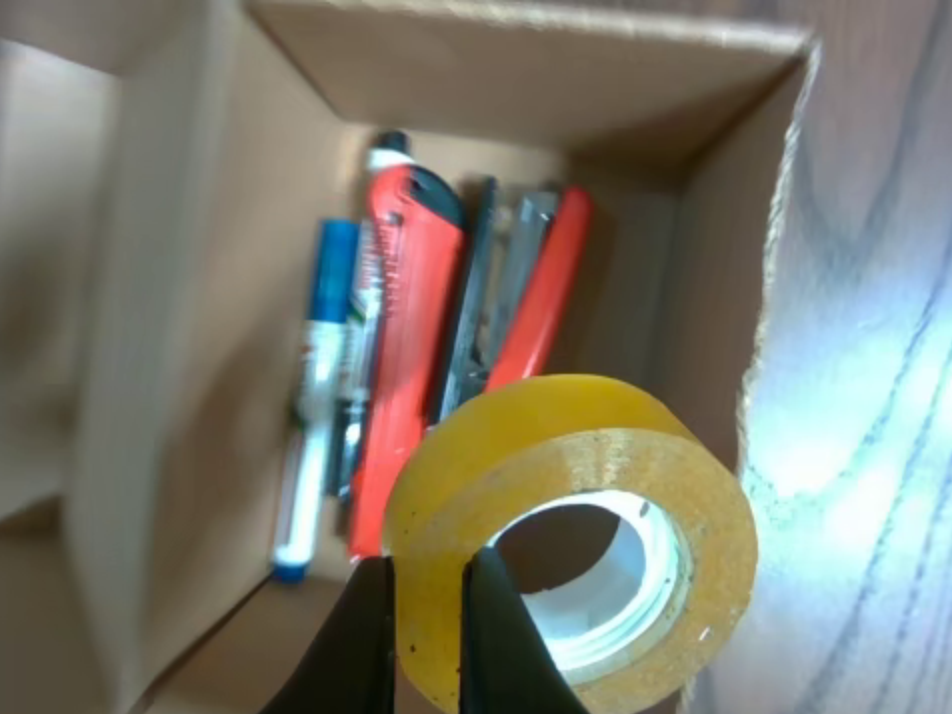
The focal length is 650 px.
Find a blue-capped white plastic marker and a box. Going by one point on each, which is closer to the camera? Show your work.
Blue-capped white plastic marker: at (341, 231), depth ≈ 23.9 cm
Box: at (231, 99), depth ≈ 16.8 cm
Compare the depths: 16.8 < 23.9
Answer: box
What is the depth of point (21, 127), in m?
0.277
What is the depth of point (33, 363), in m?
0.279
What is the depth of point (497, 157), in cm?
24.5
